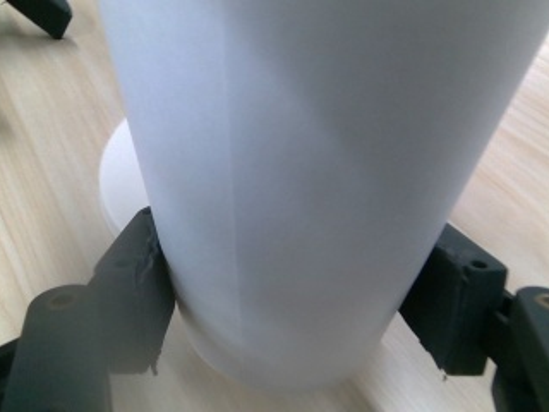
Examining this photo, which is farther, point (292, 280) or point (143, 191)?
point (143, 191)

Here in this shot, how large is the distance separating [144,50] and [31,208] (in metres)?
0.137

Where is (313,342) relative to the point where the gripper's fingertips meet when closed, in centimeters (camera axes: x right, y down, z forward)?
(0.7, 2.1, -3.8)

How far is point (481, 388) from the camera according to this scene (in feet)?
0.367

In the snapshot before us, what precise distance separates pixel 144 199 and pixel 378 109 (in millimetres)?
118

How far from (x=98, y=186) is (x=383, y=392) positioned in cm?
13.2

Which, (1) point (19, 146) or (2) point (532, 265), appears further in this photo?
(1) point (19, 146)

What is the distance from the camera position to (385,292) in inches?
2.73

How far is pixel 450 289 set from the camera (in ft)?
0.246

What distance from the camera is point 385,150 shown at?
4.4 cm

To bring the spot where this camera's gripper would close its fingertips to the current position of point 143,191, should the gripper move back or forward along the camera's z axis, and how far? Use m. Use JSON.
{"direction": "forward", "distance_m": 0.030}

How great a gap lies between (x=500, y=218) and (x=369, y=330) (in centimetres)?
9.9

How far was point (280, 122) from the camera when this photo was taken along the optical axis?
0.132 feet

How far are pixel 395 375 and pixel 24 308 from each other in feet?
0.406

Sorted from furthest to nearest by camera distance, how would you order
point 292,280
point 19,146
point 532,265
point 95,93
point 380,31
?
point 95,93 > point 19,146 > point 532,265 > point 292,280 > point 380,31

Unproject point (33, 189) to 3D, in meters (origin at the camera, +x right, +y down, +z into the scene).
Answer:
(-0.103, -0.007, 0.152)

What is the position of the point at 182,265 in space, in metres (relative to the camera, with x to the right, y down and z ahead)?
(-0.017, 0.011, 0.069)

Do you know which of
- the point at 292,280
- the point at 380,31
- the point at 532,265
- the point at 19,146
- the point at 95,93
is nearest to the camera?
the point at 380,31

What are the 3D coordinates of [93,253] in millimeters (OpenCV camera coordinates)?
(-69, 18, 136)

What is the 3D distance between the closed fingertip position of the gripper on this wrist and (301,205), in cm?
6.5

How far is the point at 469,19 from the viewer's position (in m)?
0.034

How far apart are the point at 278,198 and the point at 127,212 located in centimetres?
10.5

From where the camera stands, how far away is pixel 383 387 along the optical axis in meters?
0.113

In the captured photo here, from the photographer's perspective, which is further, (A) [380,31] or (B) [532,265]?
(B) [532,265]

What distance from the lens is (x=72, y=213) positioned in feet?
0.479

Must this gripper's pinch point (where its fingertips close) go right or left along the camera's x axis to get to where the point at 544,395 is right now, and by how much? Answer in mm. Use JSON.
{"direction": "right", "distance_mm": 36}

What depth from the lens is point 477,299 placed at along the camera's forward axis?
72 millimetres
